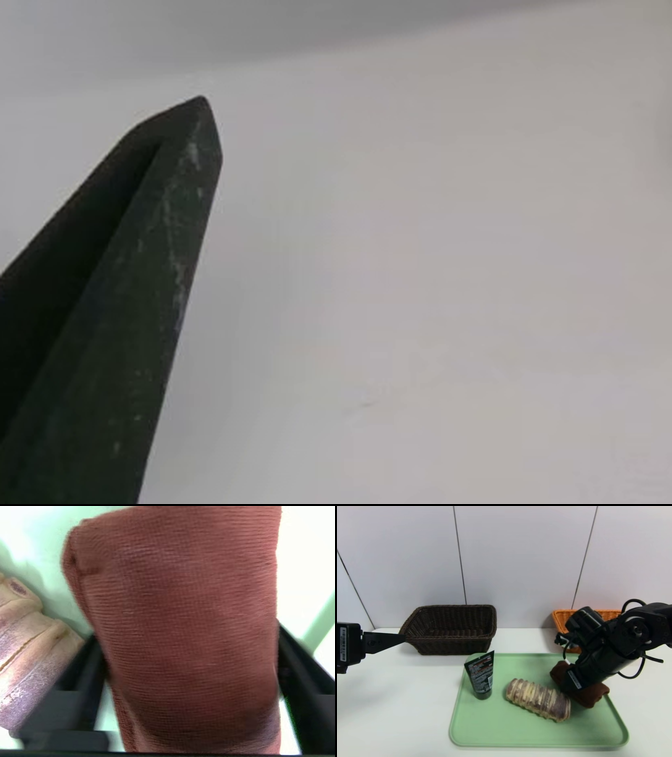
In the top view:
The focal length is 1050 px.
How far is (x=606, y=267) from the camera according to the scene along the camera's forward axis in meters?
0.34

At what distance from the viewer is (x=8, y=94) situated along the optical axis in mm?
379

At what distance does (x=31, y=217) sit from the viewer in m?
0.36

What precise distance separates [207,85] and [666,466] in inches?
7.89

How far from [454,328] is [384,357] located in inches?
0.96

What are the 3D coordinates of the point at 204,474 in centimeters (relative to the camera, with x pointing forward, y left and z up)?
(33.6, 3.8, -6.7)

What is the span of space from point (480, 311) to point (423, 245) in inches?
1.15

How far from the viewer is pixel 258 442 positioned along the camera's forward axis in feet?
1.10

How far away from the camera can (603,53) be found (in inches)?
14.19

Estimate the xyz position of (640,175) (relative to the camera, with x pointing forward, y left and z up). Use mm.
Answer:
(347, -105, 26)

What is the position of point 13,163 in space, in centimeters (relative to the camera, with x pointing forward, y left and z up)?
(37.2, 10.5, 3.0)

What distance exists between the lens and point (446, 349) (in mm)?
338

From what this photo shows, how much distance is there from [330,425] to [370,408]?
0.01m

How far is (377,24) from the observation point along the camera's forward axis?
0.37m

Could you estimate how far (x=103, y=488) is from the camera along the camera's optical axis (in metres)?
0.10

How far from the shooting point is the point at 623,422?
0.33m

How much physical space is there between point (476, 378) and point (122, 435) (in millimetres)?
244
